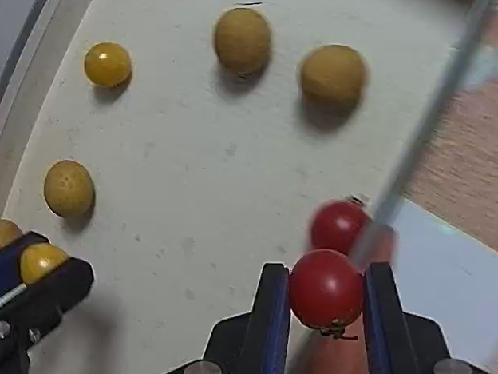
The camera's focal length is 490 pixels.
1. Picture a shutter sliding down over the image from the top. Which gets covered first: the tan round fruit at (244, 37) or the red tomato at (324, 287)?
the tan round fruit
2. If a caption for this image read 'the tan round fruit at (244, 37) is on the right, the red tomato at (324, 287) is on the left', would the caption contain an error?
yes
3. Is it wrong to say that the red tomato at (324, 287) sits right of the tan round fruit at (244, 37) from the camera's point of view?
no
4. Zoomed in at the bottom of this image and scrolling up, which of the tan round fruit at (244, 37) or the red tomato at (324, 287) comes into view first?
the red tomato
